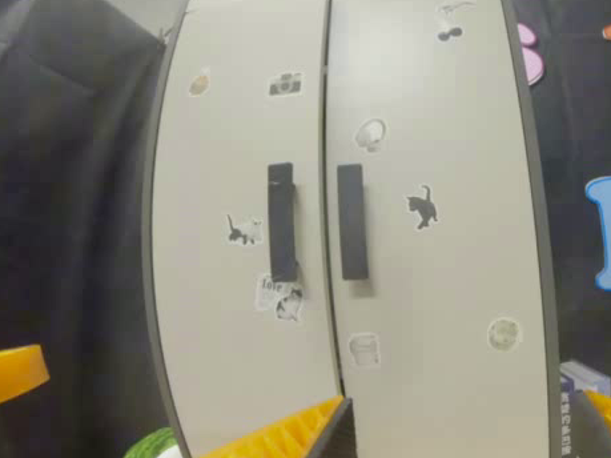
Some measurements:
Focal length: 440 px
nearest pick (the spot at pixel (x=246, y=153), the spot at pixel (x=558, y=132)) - the spot at pixel (x=246, y=153)
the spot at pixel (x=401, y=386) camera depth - 0.475 metres
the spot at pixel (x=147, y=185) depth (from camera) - 0.580 metres
